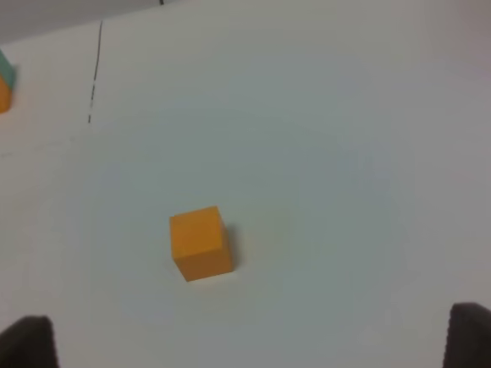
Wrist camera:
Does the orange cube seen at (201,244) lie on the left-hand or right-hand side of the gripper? Left
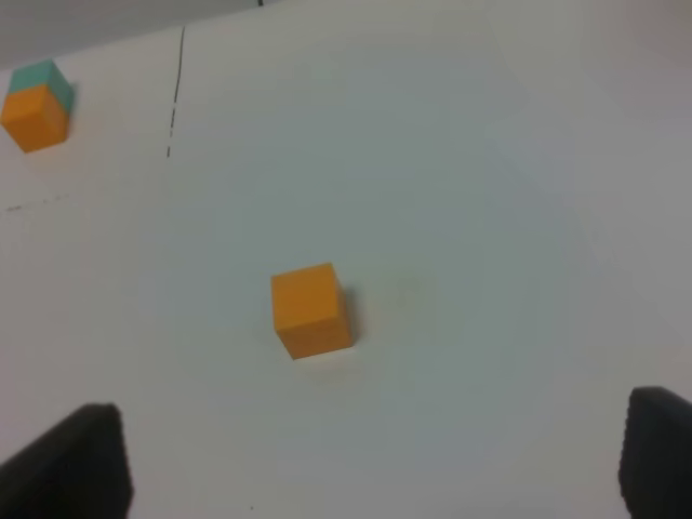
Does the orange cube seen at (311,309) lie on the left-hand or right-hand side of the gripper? Left
